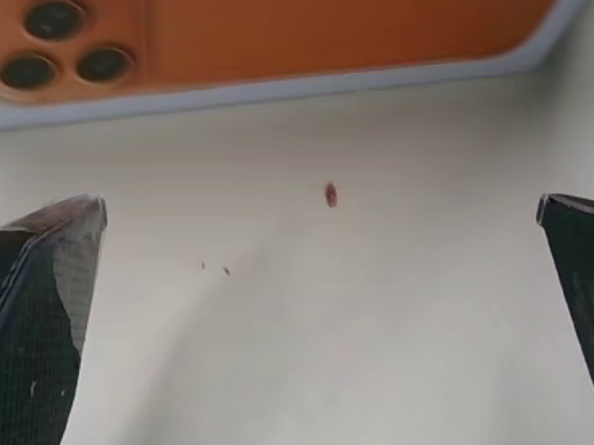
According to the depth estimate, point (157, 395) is 6.2in from the camera.
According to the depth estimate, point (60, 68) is 6.2in from the camera.
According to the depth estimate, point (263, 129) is 7.6in from the camera.
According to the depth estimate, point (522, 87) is 8.7in from the camera.
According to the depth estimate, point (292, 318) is 6.7in from the camera.
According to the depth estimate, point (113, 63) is 6.3in from the camera.
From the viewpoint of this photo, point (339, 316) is 6.8in away.
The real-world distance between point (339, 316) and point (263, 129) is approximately 2.4in.
